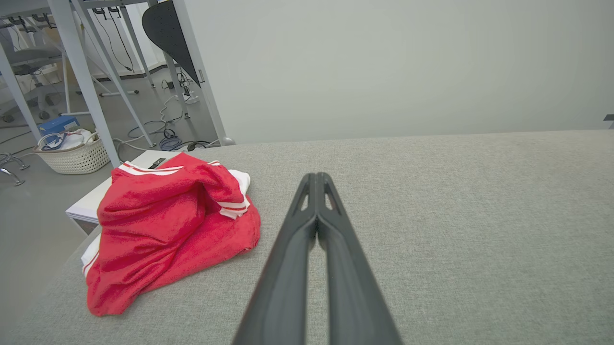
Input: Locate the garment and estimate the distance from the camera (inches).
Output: (163, 230), 9.9 inches
